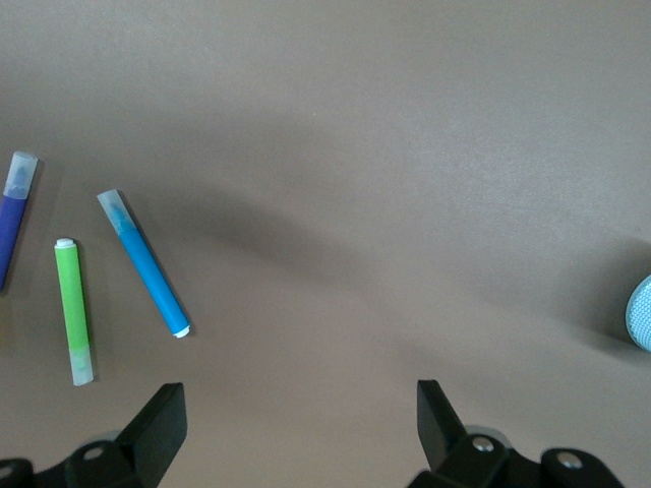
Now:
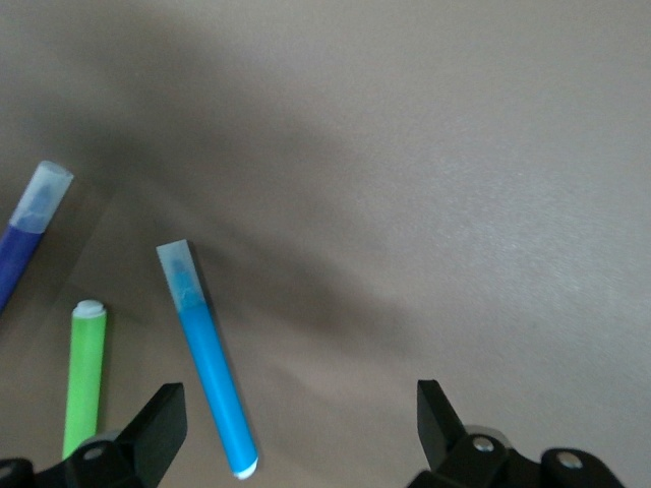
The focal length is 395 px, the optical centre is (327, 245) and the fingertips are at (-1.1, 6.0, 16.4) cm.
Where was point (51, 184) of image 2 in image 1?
[24, 165]
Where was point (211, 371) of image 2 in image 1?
[146, 271]
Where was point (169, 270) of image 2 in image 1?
[108, 209]
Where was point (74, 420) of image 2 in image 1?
[70, 322]
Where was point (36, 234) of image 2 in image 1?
[22, 199]
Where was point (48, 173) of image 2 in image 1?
[20, 158]
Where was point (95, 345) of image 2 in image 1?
[73, 268]
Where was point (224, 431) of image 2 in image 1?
[162, 308]
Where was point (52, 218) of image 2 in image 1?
[30, 187]
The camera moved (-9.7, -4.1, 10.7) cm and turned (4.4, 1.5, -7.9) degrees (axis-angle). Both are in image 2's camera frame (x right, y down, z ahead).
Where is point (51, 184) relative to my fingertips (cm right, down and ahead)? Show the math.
Same point in image 1: (24, 165)
Lens distortion: small
With the camera's turn undone = (24, 165) rotated by (-4.4, -1.5, 7.9) degrees = (24, 153)
Shift in y = 153 - 184 = -31 px
Pixels from centre = 153 - 245 = -92 px
Depth = (focal length * move down - pixels from centre * move ahead) / shift = (395 * (-4.1) - (-92) * 10.7) / (-31) = (-1619.5 - (-984.4)) / (-31) = -635.1 / (-31) = 20.5 cm
Right of the camera ≈ -14.5 cm
Down from the camera ≈ -3.2 cm
Offset = (right, down, depth) - fingertips = (-14.5, -3.2, 20.5) - (-1.1, 6.0, 16.4) = (-13.4, -9.2, 4.1) cm
Would the fingertips close on that exact spot? no
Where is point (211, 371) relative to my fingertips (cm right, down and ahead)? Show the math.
Same point in image 1: (146, 271)
Lens distortion: small
With the camera's turn undone = (146, 271) rotated by (-4.4, -1.5, 7.9) degrees = (128, 276)
Shift in y = 276 - 371 = -95 px
Pixels from centre = 276 - 245 = 31 px
Depth = (focal length * move down - pixels from centre * move ahead) / shift = (395 * (-4.1) - 31 * 10.7) / (-95) = (-1619.5 - 331.7) / (-95) = -1951.2 / (-95) = 20.5 cm
Right of the camera = (x - centre x) * depth / focal length = (211 - 327) * 20.5 / 395 = -6.0 cm
Down from the camera = (y - centre y) * depth / focal length = (371 - 245) * 20.5 / 395 = 6.5 cm
Offset = (right, down, depth) - fingertips = (-6.0, 6.5, 20.5) - (-1.1, 6.0, 16.4) = (-4.9, 0.5, 4.1) cm
Would the fingertips close on that exact spot? no
